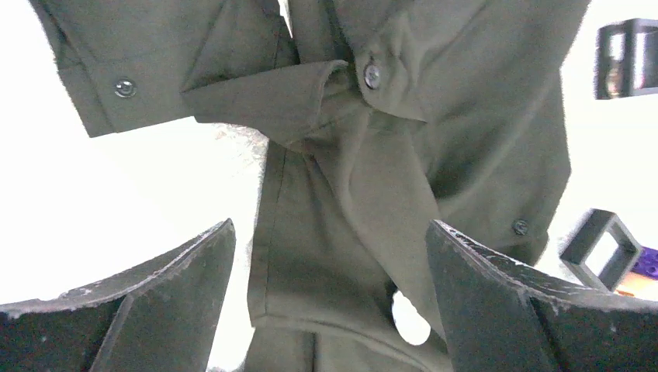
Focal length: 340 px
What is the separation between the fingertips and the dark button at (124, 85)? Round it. around 0.17 m
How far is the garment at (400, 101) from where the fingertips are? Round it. around 0.12 m
